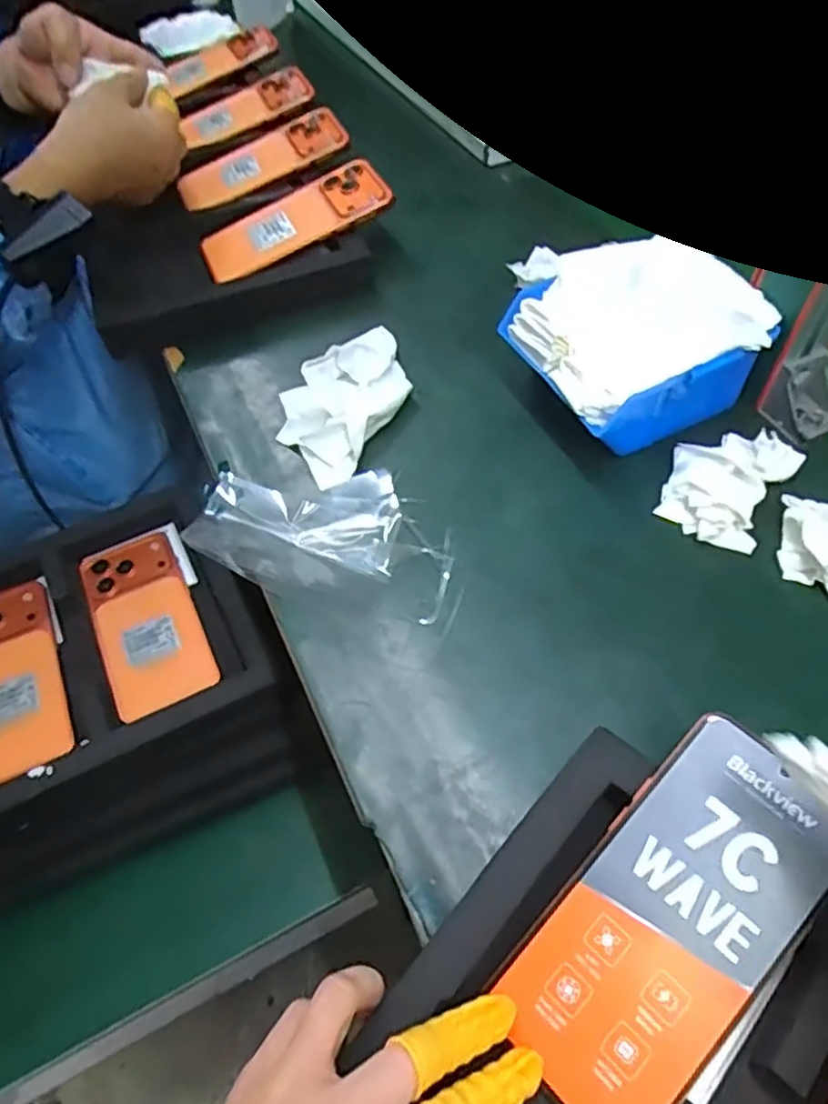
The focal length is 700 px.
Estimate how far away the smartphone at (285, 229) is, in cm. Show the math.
Edges: (207, 270), (382, 178)
Real span parallel to the image plane: about 16.5 cm
Span in pixels = sqrt((382 - 207)^2 + (270 - 178)^2) = 198 px
Depth = focal length * real span / span in pixels = 700 * 16.5 / 198 = 58.3 cm
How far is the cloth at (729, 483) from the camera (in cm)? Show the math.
Edges: (765, 428), (700, 541)
Real span parallel to the image plane: about 8.1 cm
Span in pixels = sqrt((765 - 700)^2 + (541 - 428)^2) = 130 px
Depth = focal length * real span / span in pixels = 700 * 8.1 / 130 = 43.6 cm
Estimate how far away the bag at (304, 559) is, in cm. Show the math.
Edges: (219, 473), (458, 611)
Real span parallel to the image plane: about 17.3 cm
Span in pixels = sqrt((458 - 219)^2 + (611 - 473)^2) = 276 px
Depth = focal length * real span / span in pixels = 700 * 17.3 / 276 = 43.9 cm
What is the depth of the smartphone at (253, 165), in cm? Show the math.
Edges: (183, 203), (341, 124)
Real span parallel to the image plane: about 15.9 cm
Span in pixels = sqrt((341 - 183)^2 + (203 - 124)^2) = 177 px
Depth = focal length * real span / span in pixels = 700 * 15.9 / 177 = 62.9 cm
